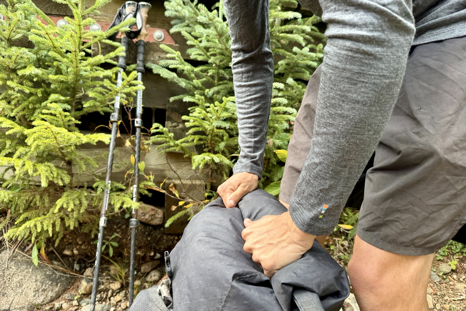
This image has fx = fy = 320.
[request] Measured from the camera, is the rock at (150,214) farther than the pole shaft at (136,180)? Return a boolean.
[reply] True
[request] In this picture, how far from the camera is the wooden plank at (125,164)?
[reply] 1417 mm.
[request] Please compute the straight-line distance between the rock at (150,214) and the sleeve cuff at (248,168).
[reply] 766 mm.
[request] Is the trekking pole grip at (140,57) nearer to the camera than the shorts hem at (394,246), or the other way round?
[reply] The shorts hem.
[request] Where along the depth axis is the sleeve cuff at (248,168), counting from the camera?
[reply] 885 mm.
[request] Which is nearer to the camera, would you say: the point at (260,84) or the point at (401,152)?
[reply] The point at (401,152).
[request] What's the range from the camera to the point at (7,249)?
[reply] 1250 mm.
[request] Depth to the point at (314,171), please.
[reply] 569 mm.
